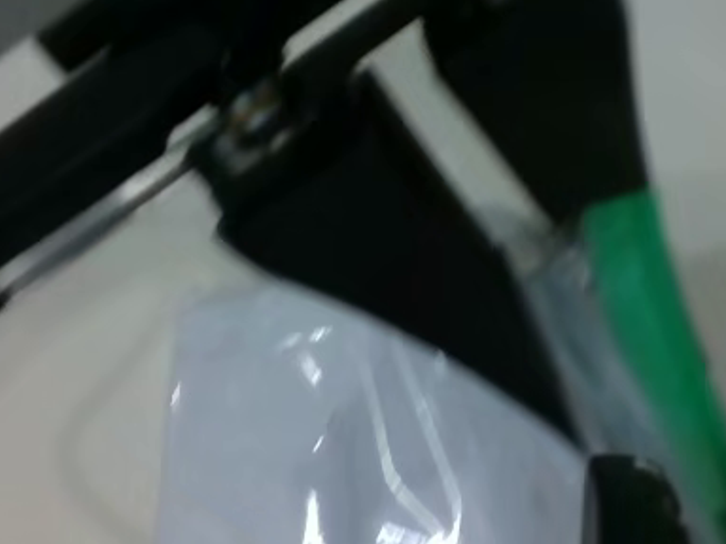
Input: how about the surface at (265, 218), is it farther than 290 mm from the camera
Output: no
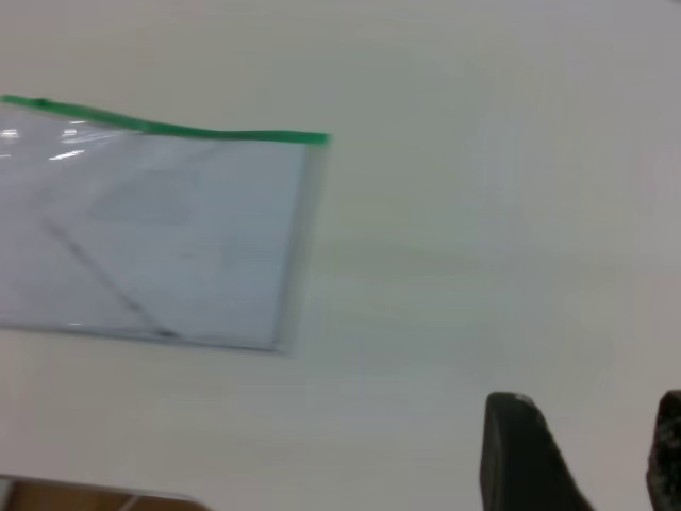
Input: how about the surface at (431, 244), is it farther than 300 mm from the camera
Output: yes
